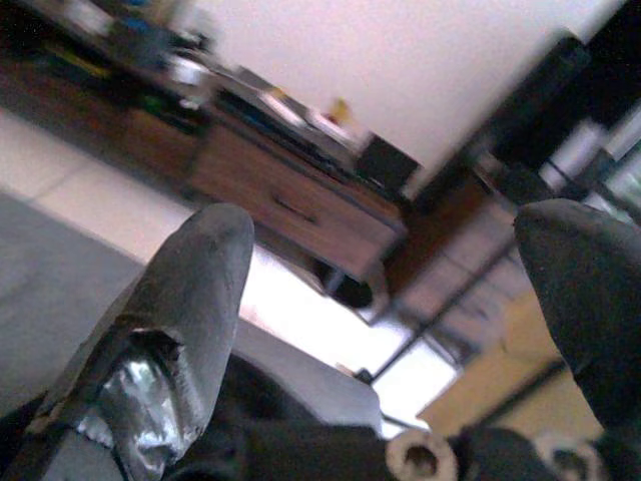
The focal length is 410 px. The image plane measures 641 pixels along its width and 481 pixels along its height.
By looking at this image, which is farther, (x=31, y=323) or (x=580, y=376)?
(x=31, y=323)

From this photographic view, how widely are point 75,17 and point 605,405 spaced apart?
3.679 feet

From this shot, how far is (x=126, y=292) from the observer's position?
0.066m

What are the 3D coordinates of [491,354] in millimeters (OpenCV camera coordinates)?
(371, 247, 843)

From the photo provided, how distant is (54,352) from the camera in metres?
0.302

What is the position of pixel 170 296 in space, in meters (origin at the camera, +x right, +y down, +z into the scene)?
(-0.023, 0.009, 0.063)

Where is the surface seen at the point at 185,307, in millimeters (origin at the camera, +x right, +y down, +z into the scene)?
(-21, 11, 64)

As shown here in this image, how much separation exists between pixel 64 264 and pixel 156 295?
1.212 ft

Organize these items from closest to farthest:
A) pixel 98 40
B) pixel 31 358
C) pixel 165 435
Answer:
pixel 165 435, pixel 31 358, pixel 98 40

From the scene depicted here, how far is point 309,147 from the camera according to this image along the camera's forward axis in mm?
1071

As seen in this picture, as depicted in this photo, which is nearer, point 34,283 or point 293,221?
point 34,283

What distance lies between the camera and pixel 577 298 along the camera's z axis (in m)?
0.079

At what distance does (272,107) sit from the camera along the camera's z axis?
3.527 feet

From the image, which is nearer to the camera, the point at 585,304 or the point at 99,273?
the point at 585,304

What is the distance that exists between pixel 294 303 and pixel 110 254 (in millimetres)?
832

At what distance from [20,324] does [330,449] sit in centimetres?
34.3

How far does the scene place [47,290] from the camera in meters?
0.338

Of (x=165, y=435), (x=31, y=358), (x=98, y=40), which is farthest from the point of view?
(x=98, y=40)

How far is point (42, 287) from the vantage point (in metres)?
0.337

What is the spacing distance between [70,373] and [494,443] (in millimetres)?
57

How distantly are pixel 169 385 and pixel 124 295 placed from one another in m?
0.016

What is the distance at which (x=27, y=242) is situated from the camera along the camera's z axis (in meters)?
0.363

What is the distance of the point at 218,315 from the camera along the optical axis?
7.3cm
